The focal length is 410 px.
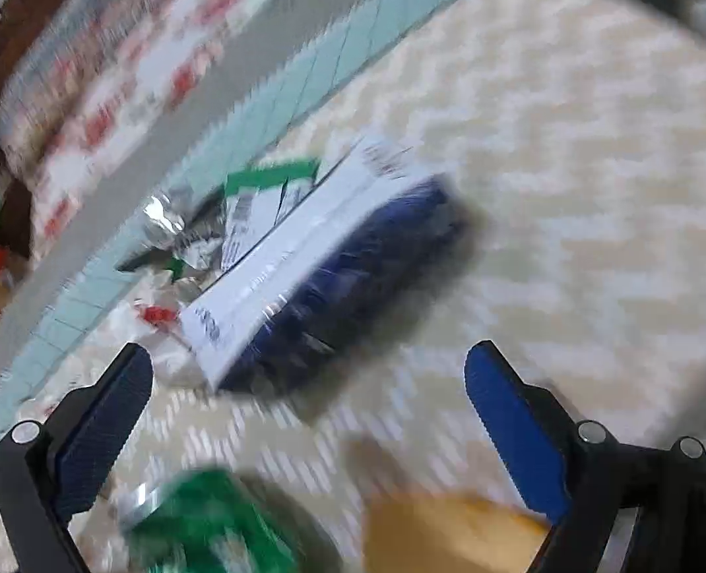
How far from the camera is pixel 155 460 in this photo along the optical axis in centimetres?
21.2

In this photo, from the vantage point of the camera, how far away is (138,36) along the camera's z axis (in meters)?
0.981

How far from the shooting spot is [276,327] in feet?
0.505

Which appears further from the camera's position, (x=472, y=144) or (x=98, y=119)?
(x=98, y=119)

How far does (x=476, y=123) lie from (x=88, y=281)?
366mm

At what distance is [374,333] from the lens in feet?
0.599

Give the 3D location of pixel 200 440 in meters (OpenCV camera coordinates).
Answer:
(-0.082, 0.088, 0.204)

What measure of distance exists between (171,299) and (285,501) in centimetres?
12.2

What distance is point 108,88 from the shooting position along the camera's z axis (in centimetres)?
88.5

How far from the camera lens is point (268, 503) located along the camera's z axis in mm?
172

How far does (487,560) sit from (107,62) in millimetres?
1471

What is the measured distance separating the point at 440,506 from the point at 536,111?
0.617 feet

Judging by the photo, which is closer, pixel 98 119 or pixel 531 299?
pixel 531 299

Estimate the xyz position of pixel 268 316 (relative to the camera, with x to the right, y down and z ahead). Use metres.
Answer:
(-0.032, 0.012, 0.151)

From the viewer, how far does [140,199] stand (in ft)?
1.148

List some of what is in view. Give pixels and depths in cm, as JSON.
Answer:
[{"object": "yellow peel-like scrap", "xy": [447, 557], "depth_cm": 12.4}, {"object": "blue-and-white carton", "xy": [328, 266], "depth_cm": 15.4}]

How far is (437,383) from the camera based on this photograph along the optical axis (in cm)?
16.1

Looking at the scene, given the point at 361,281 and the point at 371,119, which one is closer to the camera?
the point at 361,281
